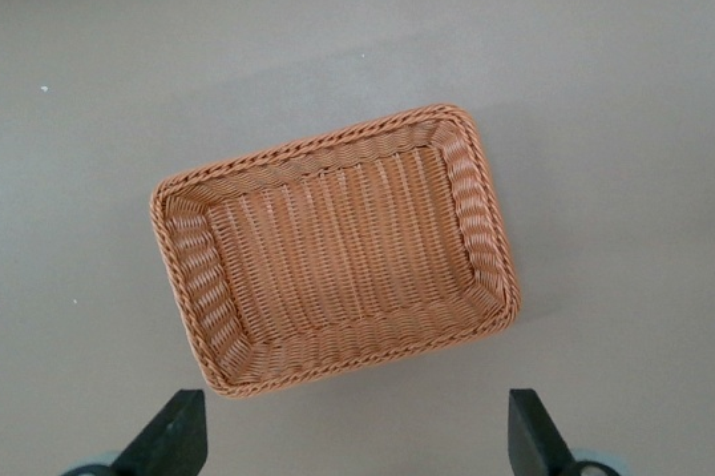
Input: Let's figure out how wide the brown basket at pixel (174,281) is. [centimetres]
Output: The breadth of the brown basket at pixel (174,281) is about 24.0 cm.
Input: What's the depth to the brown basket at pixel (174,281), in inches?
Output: Relative to the camera, the brown basket at pixel (174,281) sits at a depth of 20.7 in.
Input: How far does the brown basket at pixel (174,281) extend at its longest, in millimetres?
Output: The actual length of the brown basket at pixel (174,281) is close to 341 mm.
